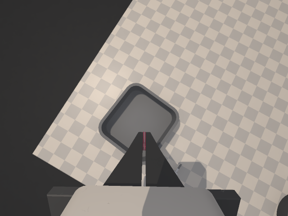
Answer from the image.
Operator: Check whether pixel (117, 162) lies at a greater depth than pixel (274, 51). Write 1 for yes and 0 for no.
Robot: 0
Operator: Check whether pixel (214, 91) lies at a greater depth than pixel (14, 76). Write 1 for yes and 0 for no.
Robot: 0
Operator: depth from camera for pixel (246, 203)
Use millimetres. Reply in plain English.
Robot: Maybe 245 mm.
